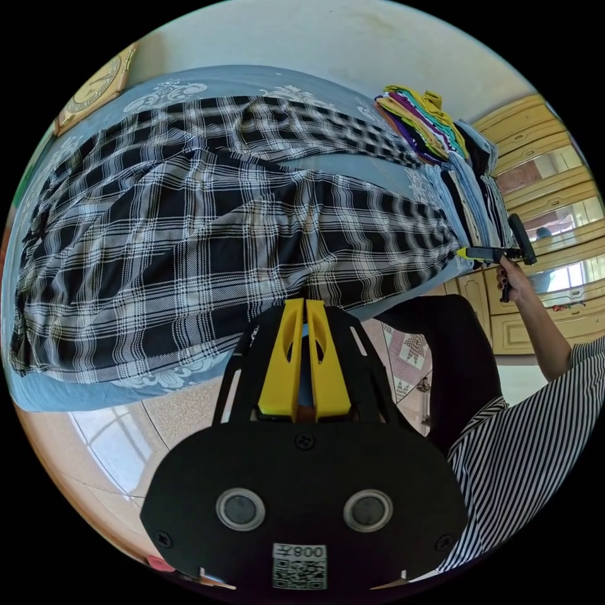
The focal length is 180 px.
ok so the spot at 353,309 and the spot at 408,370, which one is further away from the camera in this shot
the spot at 408,370
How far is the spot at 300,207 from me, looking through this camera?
21.0 centimeters
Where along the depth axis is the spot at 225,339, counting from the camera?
15.6 centimeters
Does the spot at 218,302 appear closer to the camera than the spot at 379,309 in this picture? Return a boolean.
true
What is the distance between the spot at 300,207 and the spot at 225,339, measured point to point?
18.4 centimeters
